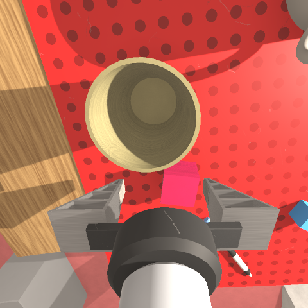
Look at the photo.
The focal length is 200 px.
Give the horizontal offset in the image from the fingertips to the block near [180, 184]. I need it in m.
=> right: 0.019 m
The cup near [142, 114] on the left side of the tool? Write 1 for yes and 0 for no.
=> 1
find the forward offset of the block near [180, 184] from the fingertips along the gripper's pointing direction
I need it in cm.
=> 3.6 cm
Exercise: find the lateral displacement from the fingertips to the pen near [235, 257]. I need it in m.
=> right: 0.110 m
